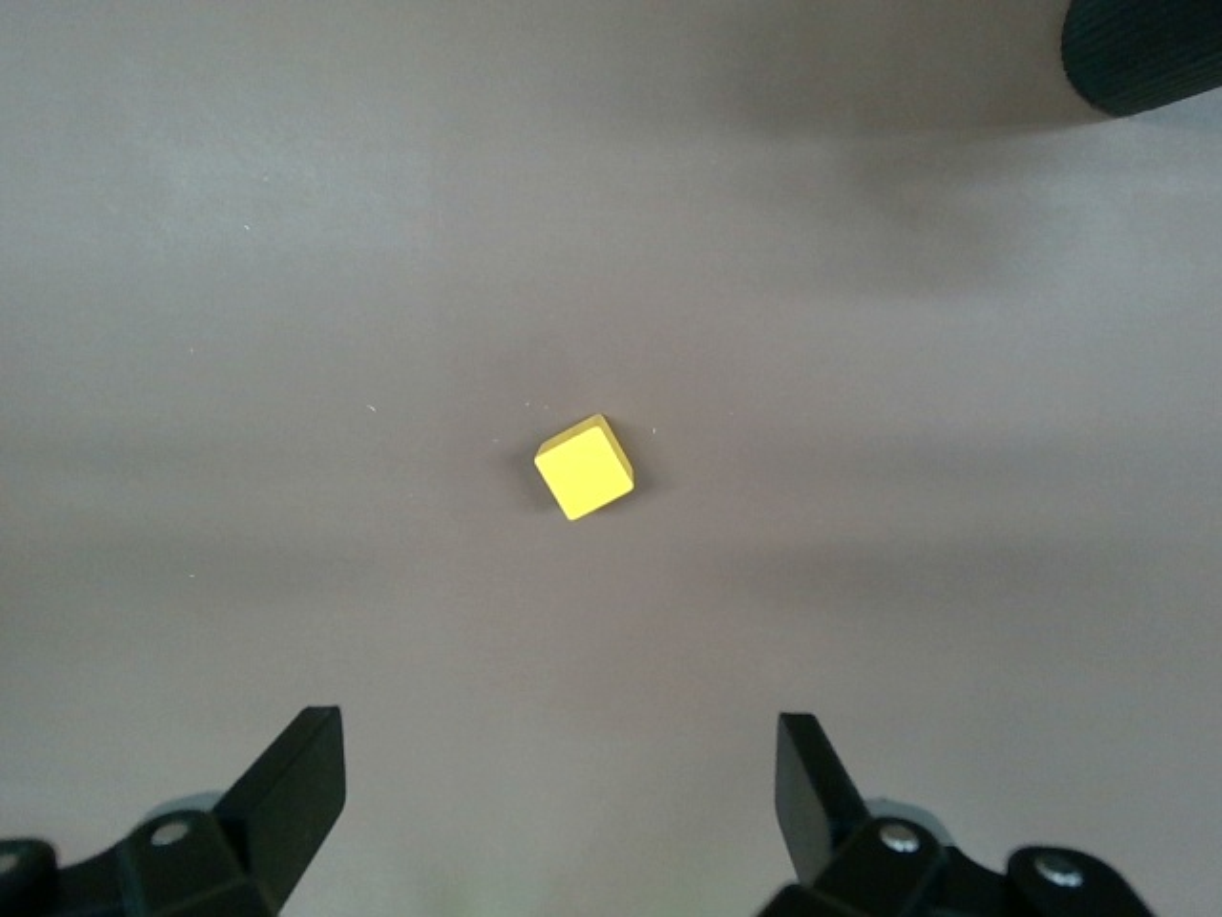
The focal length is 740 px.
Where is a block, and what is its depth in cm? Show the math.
Location: (583, 467)
Edges: (565, 431), (604, 505)
Size in the image = √((604 − 565)² + (505 − 431)²) = 84 px
Real size ≈ 5.5 cm
Distance from the camera = focal length × real size / size in the image = 740 × 5.5 / 84 = 48.5 cm
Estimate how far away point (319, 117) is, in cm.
47.9
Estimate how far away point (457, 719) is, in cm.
58.2
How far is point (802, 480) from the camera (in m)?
0.532
